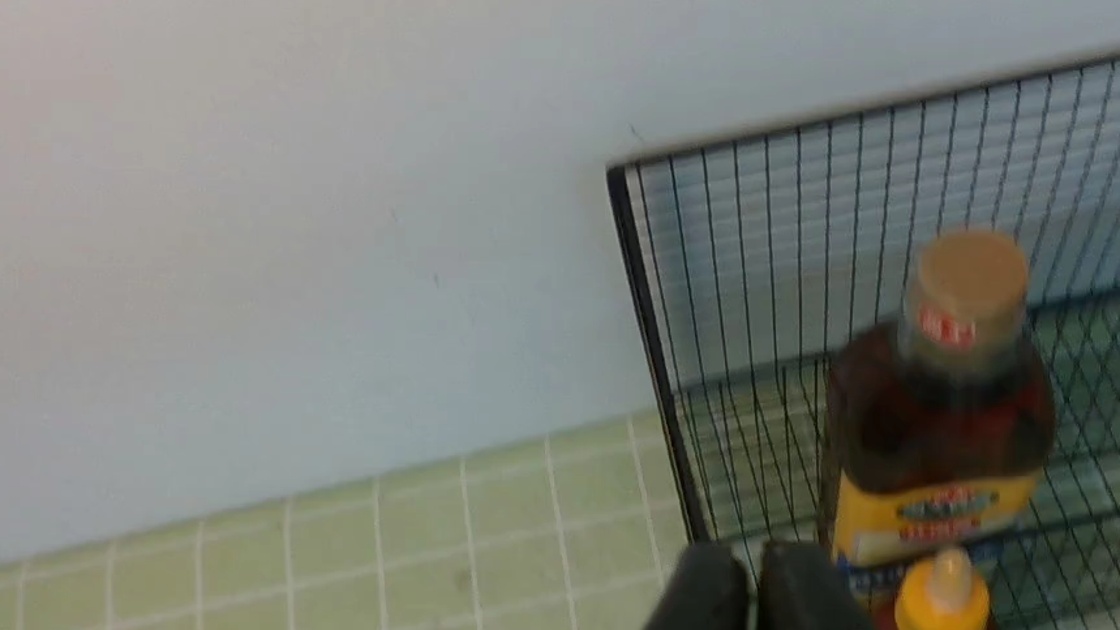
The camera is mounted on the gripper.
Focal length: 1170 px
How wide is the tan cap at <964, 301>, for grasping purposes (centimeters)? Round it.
3 cm

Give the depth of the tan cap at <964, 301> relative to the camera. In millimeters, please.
350 mm

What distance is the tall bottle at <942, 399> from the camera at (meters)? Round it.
0.38 m

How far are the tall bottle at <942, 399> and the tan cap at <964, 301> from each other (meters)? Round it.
0.04 m

